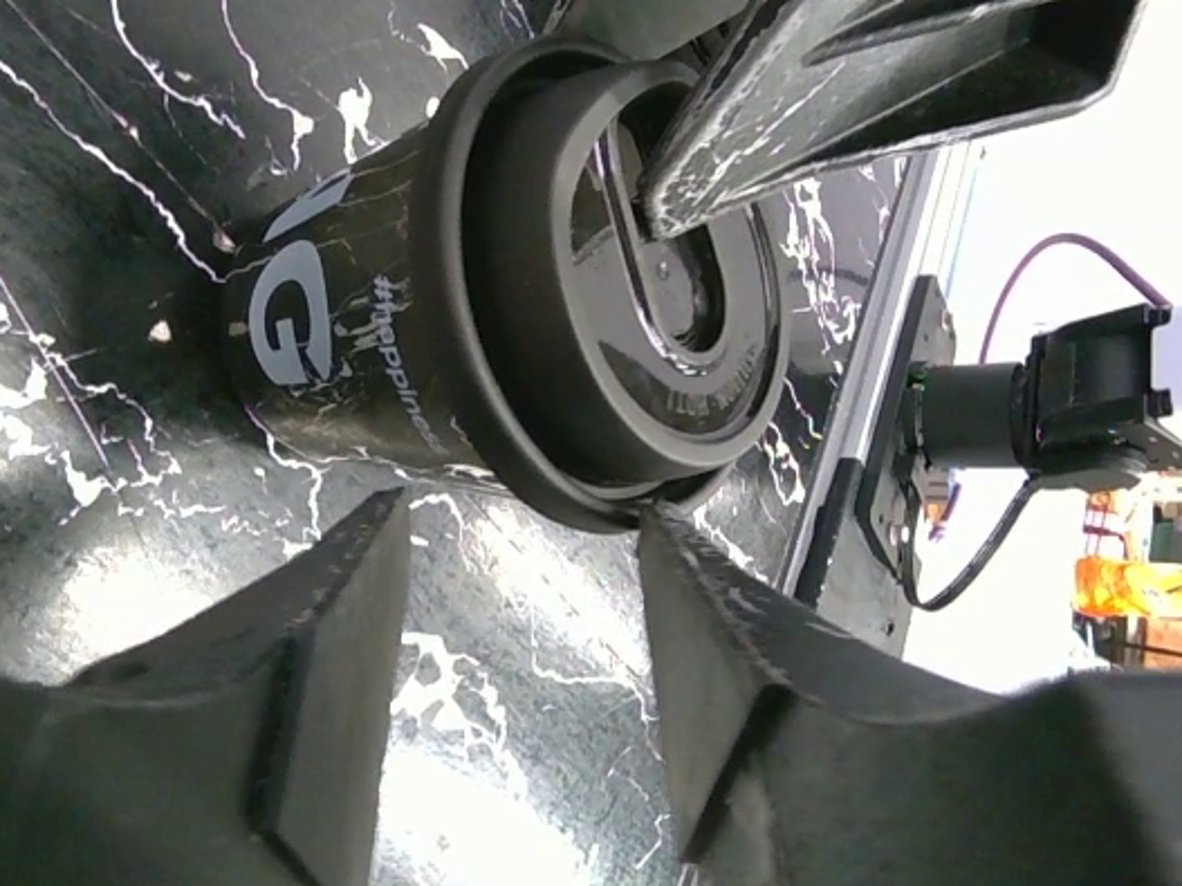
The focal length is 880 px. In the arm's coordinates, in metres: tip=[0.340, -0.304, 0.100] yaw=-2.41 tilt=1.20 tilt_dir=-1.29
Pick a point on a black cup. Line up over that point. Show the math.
Black cup: pixel (463, 308)
Where the gripper would land: (528, 518)
Offset right in the image ≈ -0.025 m
Offset up in the image ≈ 0.031 m
Image right, in the arm's axes = (cos(yaw), sin(yaw)) = (cos(-2.41), sin(-2.41)) = (-0.744, -0.668)
Image up, in the arm's axes = (-sin(yaw), cos(yaw)) = (0.668, -0.744)
Move = offset right * image right + offset up * image up = -0.025 * (-0.744, -0.668) + 0.031 * (0.668, -0.744) = (0.039, -0.006) m
Goal = tip + move = (0.340, -0.304) + (0.039, -0.006) = (0.379, -0.310) m
Distance to move = sqrt(0.039^2 + (-0.006)^2) = 0.039 m
Lined up already (within 0.02 m)? 0.039 >= 0.02, so no
